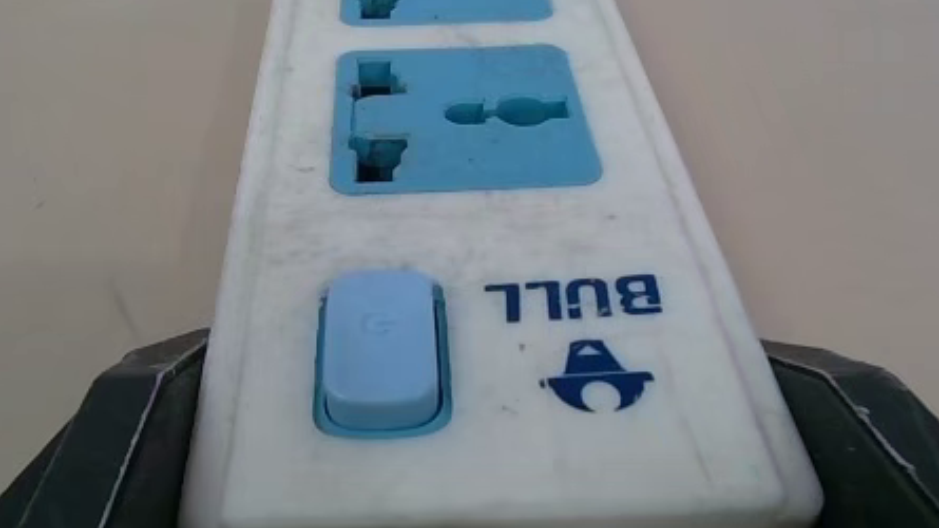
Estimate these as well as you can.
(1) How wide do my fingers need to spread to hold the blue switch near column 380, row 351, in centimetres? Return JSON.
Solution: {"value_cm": 1.2}
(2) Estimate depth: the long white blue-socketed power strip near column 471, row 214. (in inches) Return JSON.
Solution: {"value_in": 3.7}
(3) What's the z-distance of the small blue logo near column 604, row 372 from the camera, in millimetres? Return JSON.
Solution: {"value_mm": 77}
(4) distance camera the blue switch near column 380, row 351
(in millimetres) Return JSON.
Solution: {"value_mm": 76}
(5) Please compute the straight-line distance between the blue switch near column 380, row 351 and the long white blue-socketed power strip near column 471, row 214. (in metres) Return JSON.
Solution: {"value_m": 0.024}
